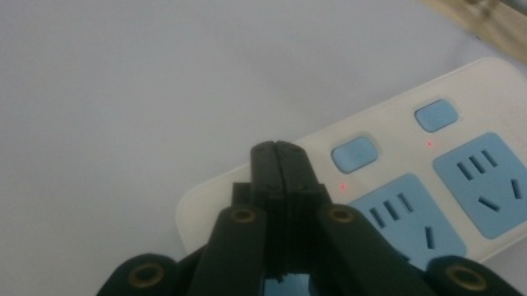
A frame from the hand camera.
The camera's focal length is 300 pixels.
The span of the blue switch at pixel (437,115) from edge to edge is 11 millimeters.
The actual distance between the blue switch at pixel (437,115) and the power strip at pixel (429,161) is close to 22 millimeters.
Along the camera's viewing axis, the power strip at pixel (429,161) is 120 millimeters out.
